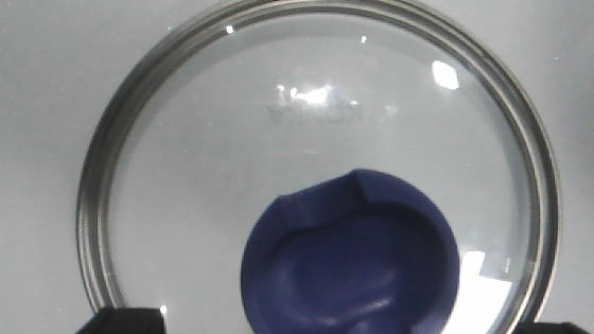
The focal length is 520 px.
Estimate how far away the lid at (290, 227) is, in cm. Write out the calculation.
Real size ≈ 17.8 cm
Opposite edges: (77, 227), (556, 227)
Apparent size = 556 - 77 = 479 px
Distance = focal length * real size / apparent size = 520 * 17.8 / 479 = 19.3 cm
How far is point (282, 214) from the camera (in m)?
0.141
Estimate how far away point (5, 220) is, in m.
0.186
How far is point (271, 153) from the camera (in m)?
0.193
